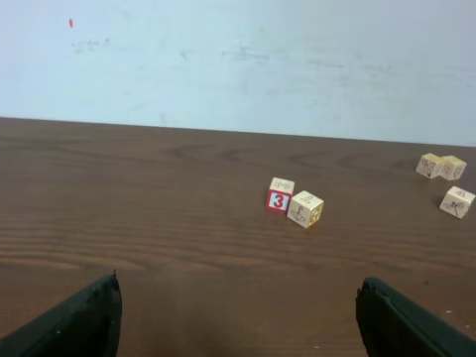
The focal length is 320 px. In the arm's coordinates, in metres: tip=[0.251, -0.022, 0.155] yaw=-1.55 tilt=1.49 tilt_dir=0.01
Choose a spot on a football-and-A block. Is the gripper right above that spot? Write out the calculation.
Football-and-A block: at (459, 198)
Spot straight below the gripper: below the image
Offset right in the image ≈ 0.313 m
Offset up in the image ≈ 0.296 m
Image right, in the arm's axes = (cos(yaw), sin(yaw)) = (cos(-1.55), sin(-1.55)) = (0.021, -1.000)
Image up, in the arm's axes = (-sin(yaw), cos(yaw)) = (1.000, 0.021)
Move = offset right × image right + offset up × image up = 0.313 × (0.021, -1.000) + 0.296 × (1.000, 0.021) = (0.303, -0.307) m
Target = tip + move = (0.251, -0.022) + (0.303, -0.307) = (0.554, -0.329) m
Length of the move = √(0.303² + (-0.307)²) = 0.431 m
Lined up (within 0.02 m)? 0.431 ≥ 0.02, so no
